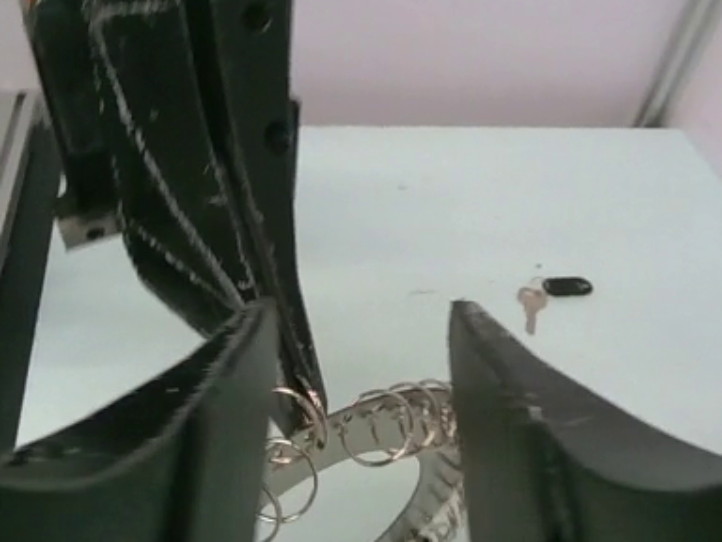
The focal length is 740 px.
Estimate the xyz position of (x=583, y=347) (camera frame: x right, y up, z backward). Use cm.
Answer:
(18.8, -6.4, -62.3)

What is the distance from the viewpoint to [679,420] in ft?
1.92

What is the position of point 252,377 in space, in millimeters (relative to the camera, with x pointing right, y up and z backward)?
(-16, -16, -113)

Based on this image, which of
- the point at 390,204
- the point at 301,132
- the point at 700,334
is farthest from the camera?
the point at 301,132

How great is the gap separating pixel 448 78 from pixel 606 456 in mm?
806

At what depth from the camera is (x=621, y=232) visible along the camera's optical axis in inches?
29.01

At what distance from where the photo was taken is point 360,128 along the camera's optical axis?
2.618 ft

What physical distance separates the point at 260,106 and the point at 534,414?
134 mm

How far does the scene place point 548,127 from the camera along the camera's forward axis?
85.0 cm

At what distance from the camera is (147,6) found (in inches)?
6.79

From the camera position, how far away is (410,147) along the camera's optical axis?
787 millimetres

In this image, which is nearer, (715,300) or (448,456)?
(448,456)

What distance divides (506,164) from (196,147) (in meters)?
0.63

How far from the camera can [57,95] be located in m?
0.19

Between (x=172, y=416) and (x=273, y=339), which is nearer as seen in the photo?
(x=172, y=416)

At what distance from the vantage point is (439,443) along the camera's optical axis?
216 mm

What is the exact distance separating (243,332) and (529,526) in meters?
0.06

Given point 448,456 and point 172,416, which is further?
point 448,456

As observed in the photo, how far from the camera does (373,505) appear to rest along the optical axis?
501mm

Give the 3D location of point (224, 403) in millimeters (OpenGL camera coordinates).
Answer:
(-18, -17, -96)

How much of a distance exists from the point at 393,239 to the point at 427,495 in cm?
47.1

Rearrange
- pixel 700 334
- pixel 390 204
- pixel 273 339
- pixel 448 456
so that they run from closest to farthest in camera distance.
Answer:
pixel 273 339
pixel 448 456
pixel 700 334
pixel 390 204

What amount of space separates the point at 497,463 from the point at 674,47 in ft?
2.88
